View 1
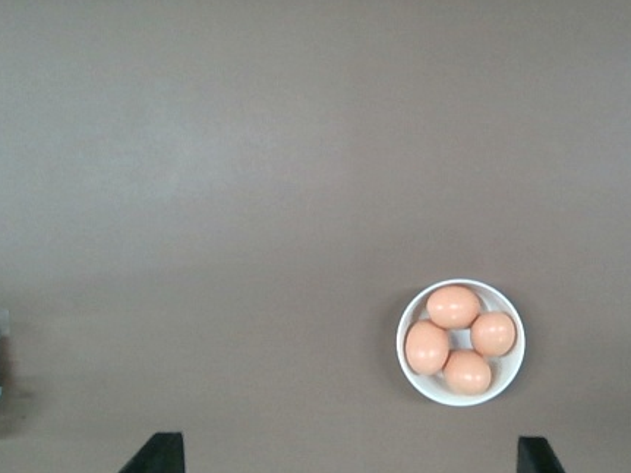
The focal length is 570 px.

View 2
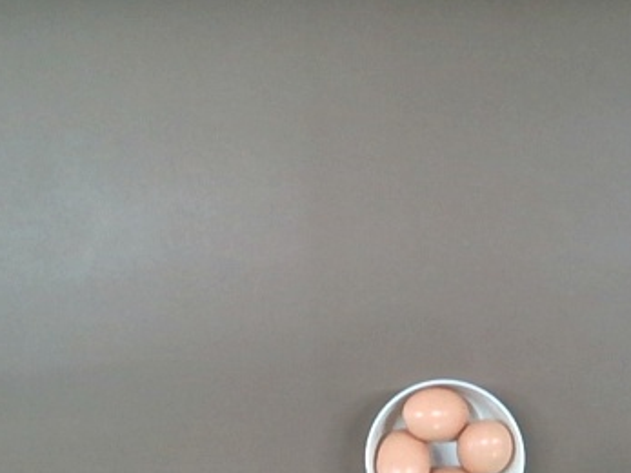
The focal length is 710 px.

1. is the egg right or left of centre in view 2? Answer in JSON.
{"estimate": "right"}
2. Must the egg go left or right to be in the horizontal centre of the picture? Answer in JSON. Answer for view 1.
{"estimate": "left"}
